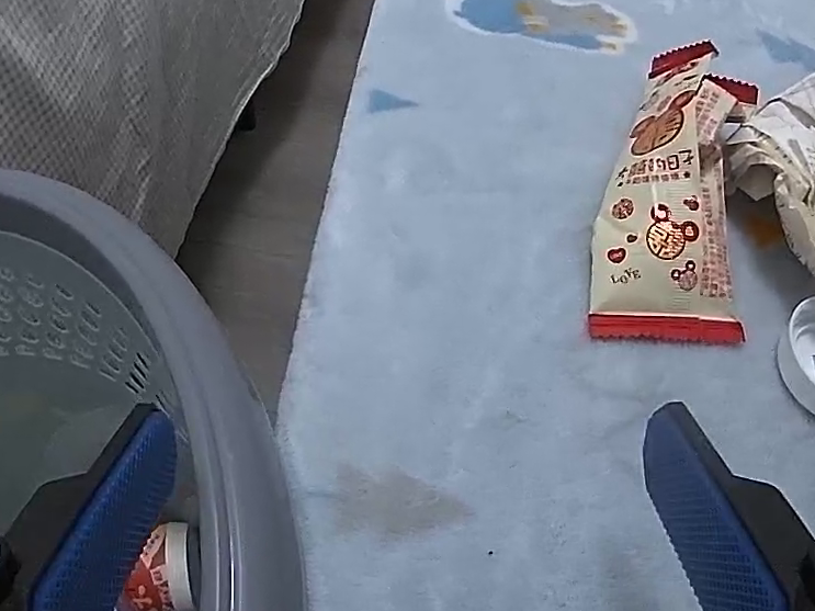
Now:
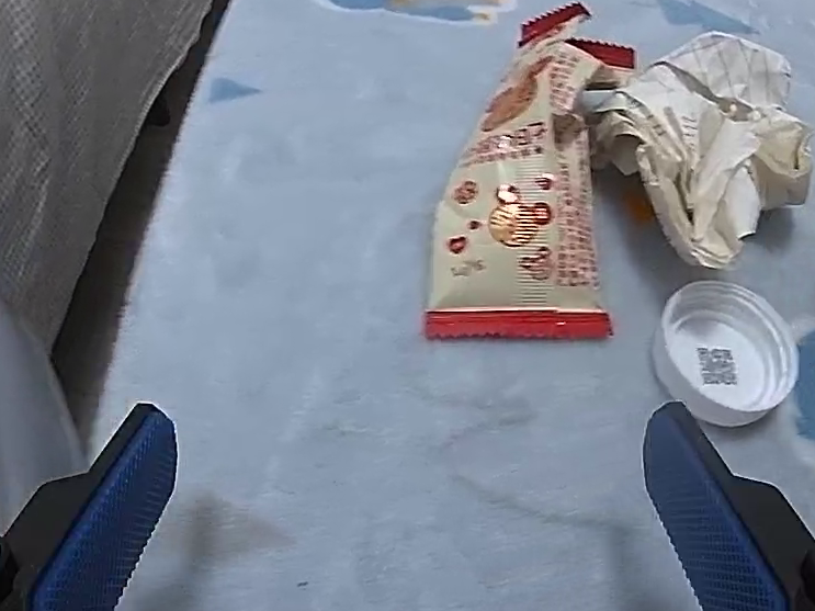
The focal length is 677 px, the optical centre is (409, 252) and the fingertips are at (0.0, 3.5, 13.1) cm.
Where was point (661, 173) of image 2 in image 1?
[796, 198]
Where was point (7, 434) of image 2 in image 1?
[216, 411]
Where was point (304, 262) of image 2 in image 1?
[472, 267]
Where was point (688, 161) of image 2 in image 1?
[813, 188]
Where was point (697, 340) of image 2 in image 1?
[813, 348]
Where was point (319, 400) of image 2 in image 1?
[495, 392]
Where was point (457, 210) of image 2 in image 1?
[616, 224]
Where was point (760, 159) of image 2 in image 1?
out of view
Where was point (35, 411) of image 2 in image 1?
[233, 391]
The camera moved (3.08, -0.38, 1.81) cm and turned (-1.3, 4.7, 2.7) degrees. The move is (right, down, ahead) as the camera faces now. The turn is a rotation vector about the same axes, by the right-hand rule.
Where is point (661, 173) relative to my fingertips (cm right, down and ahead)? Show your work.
In image 1: (796, 198)
Lens distortion: too large to triangulate
Estimated depth ≈ 17.1 cm
Right of the camera ≈ 6.7 cm
Down from the camera ≈ -2.1 cm
Offset = (right, down, depth) - fingertips = (6.7, -2.1, 17.1) - (0.0, 3.5, 13.1) = (6.7, -5.6, 4.0) cm
Between the fingers? no
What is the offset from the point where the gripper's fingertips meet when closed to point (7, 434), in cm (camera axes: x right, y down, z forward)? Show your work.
In image 1: (216, 411)
Lens distortion: too large to triangulate
Estimated depth ≈ 11.5 cm
Right of the camera ≈ -8.1 cm
Down from the camera ≈ 3.7 cm
Offset = (right, down, depth) - fingertips = (-8.1, 3.7, 11.5) - (0.0, 3.5, 13.1) = (-8.1, 0.2, -1.6) cm
Between the fingers? no
